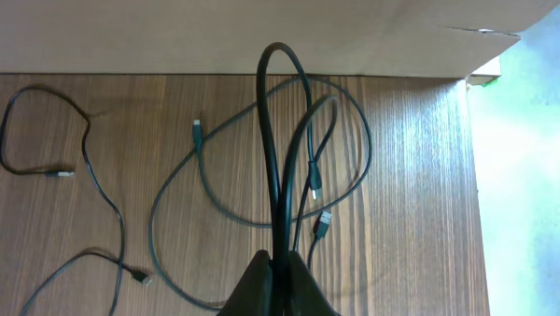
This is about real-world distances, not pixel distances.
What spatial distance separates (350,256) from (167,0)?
33.5cm

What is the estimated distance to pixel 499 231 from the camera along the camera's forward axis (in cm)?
124.0

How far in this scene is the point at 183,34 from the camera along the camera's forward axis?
0.32 meters

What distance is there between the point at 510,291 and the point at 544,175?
1.664ft

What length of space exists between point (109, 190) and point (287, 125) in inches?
9.43

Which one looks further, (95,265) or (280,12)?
(95,265)

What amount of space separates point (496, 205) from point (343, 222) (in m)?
1.21

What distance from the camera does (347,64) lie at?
1.243 feet

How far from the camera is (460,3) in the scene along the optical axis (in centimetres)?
26.2

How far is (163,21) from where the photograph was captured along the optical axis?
296 millimetres

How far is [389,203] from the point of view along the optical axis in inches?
14.91

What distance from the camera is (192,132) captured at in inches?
15.26

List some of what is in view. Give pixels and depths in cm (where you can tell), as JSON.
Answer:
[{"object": "plain wall", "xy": [217, 28], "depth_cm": 30.8}, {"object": "thin black cable", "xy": [272, 154]}, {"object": "separate cable", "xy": [91, 172]}]

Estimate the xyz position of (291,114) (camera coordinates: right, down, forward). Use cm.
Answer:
(1.5, -5.7, 39.8)

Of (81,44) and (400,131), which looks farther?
(400,131)

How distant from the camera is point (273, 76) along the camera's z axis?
1.335 ft

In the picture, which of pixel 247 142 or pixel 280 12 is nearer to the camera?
pixel 280 12

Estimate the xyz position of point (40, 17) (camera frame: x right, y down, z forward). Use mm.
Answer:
(-234, -137, 290)
